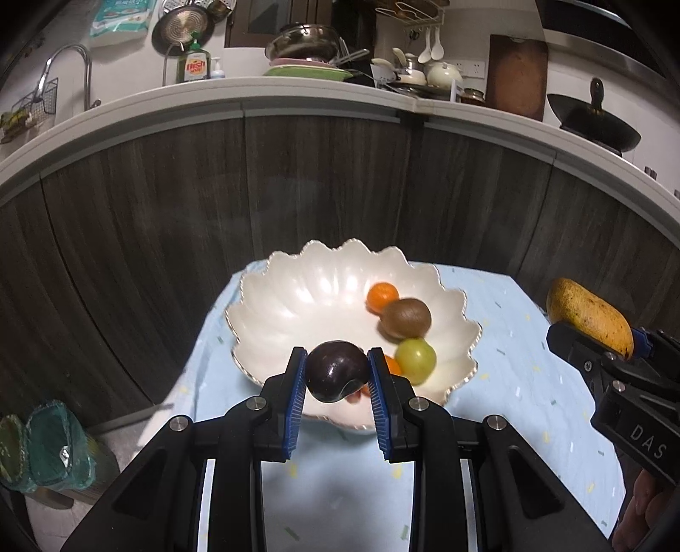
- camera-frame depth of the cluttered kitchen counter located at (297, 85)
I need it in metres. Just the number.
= 0.363
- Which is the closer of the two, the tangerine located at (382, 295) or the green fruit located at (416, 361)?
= green fruit
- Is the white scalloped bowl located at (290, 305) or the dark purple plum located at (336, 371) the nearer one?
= dark purple plum
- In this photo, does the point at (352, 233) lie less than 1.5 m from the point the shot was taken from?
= yep
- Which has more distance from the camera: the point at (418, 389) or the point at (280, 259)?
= point at (280, 259)
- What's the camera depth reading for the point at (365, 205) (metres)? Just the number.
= 0.647
